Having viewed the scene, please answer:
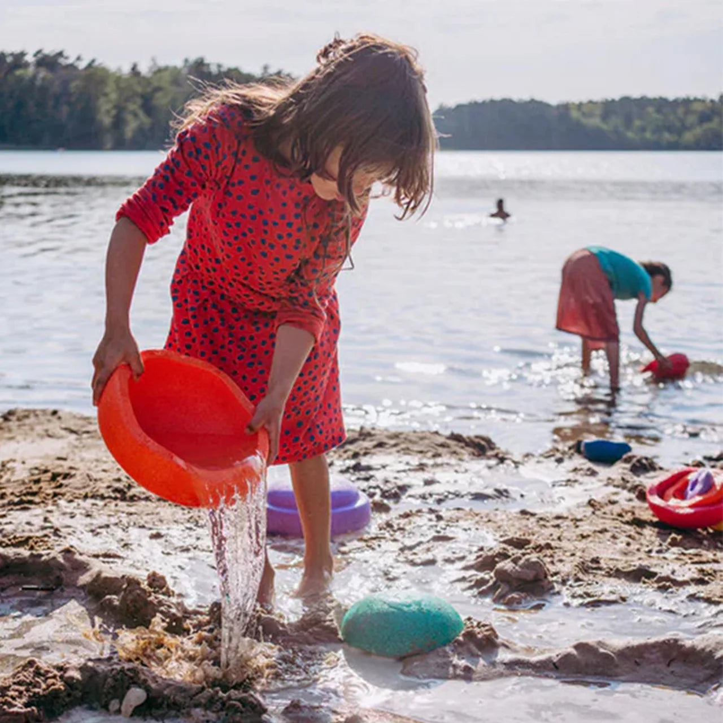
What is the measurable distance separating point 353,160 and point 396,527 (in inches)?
79.9

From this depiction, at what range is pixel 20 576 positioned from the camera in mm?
3295

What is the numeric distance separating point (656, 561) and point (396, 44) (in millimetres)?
2066

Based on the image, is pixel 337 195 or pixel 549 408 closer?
pixel 337 195

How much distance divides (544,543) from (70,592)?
1670 millimetres

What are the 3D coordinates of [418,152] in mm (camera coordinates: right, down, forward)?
(133, -489, 2508)

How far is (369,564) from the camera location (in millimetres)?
3785

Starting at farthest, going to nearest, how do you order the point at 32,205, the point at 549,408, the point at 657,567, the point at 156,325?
the point at 32,205 → the point at 156,325 → the point at 549,408 → the point at 657,567

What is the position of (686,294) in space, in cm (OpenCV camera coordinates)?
(378, -79, 1248)

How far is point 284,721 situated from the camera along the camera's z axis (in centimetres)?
257

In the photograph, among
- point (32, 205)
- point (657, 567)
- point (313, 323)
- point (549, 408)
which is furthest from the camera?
point (32, 205)

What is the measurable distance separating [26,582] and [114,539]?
582mm

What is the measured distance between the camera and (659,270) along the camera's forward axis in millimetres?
8102

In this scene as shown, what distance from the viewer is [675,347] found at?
9414 mm

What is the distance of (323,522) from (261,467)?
29.5 inches

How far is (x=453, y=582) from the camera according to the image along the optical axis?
3.59 metres

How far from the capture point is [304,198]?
2.84 meters

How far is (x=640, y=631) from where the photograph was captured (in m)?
3.17

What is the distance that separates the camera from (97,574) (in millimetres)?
3219

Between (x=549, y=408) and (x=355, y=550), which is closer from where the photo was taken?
(x=355, y=550)

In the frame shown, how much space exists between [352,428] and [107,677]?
11.1ft

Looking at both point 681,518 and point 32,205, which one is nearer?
point 681,518

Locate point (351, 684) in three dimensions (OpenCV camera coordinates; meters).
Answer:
(-0.03, 0.85, 2.83)
